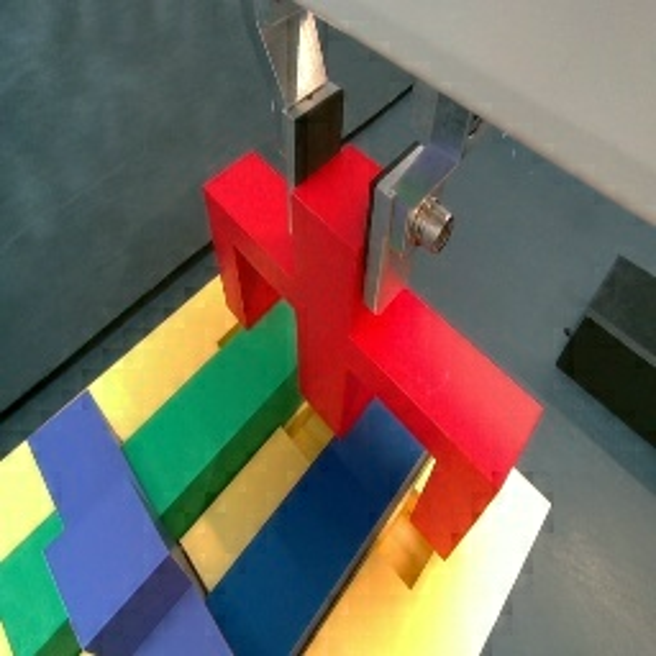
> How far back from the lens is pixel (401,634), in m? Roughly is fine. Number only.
0.19
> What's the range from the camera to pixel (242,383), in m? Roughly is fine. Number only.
0.22
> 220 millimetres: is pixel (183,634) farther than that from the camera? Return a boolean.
false
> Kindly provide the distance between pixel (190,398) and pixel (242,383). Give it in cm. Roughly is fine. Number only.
3
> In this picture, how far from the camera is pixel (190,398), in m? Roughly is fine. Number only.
0.21
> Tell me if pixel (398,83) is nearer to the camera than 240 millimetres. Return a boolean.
false
